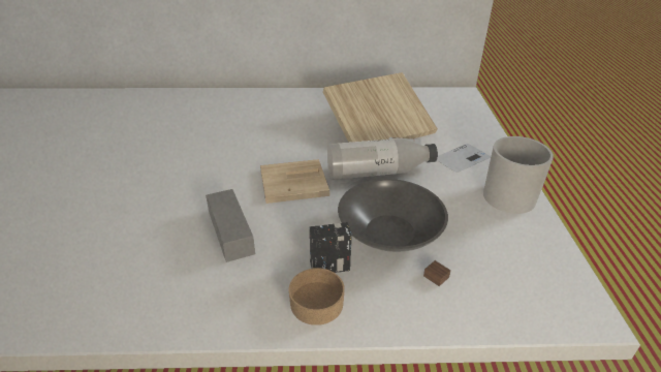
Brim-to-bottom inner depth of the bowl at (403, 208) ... 36 mm
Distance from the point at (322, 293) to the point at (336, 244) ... 61 mm
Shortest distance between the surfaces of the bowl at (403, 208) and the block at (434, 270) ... 22 mm
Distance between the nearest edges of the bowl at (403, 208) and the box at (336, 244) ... 5 mm
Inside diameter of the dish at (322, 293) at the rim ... 60 mm
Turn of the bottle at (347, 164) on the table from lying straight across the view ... 10 degrees
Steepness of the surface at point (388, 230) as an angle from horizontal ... 0 degrees
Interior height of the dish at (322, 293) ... 22 mm
